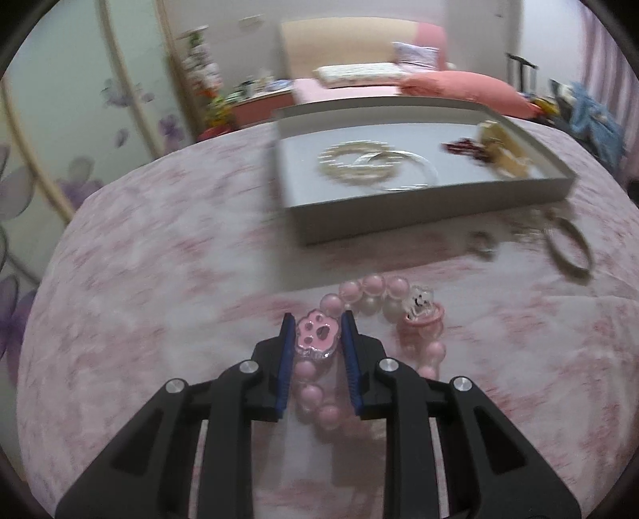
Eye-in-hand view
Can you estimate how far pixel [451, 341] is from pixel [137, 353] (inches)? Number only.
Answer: 7.7
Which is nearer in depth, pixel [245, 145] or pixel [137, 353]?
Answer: pixel [137, 353]
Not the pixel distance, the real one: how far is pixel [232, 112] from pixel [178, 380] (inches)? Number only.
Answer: 77.4
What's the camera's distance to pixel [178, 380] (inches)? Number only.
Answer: 2.6
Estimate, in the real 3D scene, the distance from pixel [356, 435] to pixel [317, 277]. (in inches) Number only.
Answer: 3.7
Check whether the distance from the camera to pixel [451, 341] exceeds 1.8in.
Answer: Yes
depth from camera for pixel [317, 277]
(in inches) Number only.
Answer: 5.9
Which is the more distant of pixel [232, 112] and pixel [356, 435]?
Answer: pixel [232, 112]
